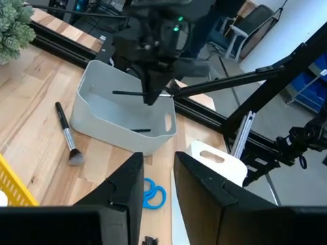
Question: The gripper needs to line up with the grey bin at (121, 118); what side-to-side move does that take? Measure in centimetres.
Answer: Something like 5.7 cm to the left.

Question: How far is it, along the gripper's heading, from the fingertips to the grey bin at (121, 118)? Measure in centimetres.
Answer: 36.5 cm or so.

